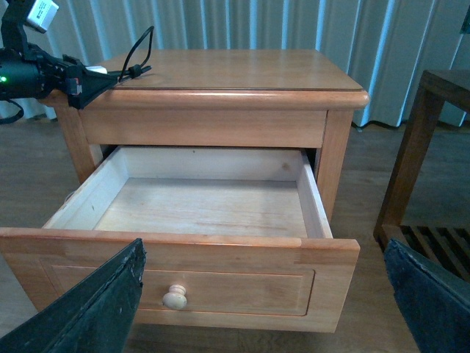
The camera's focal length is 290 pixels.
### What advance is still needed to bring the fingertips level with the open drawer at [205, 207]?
33.7 cm

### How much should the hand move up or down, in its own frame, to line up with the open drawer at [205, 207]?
down by 22.3 cm

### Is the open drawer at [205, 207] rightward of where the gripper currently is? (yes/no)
no

